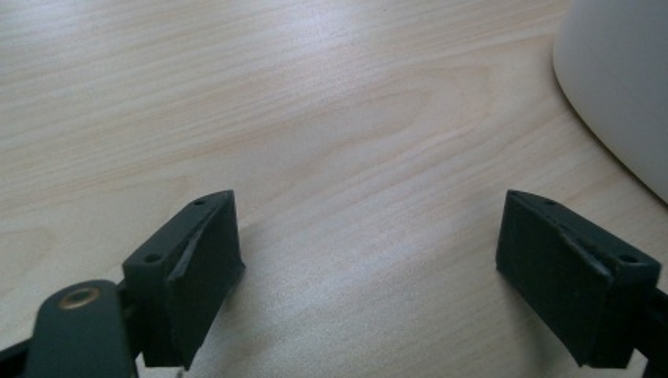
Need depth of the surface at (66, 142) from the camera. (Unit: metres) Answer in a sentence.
The range from the camera to the surface at (66, 142) is 0.124 metres.

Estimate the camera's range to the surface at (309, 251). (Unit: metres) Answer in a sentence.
Relative to the camera, the surface at (309, 251) sits at a depth of 0.106 metres.

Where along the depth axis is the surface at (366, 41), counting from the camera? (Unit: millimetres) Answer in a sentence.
The z-distance from the camera to the surface at (366, 41) is 153 millimetres.

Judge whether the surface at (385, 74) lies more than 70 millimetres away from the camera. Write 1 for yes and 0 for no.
1

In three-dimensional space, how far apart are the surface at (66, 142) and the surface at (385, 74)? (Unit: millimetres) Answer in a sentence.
The 3D distance between the surface at (66, 142) and the surface at (385, 74) comes to 125 millimetres.

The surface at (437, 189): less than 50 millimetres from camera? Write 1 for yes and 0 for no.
0

